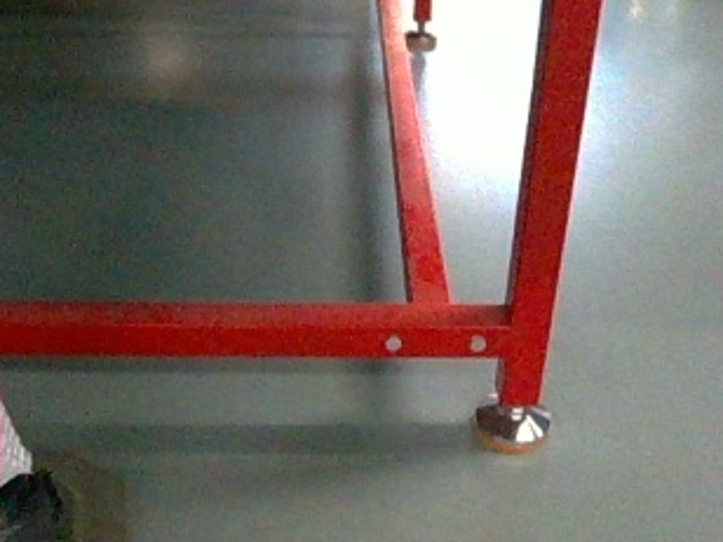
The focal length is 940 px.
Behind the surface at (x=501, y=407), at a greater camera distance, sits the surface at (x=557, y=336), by 182 millimeters.
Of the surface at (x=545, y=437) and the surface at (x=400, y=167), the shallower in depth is the surface at (x=545, y=437).
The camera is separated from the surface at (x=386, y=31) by 1694 millimeters.
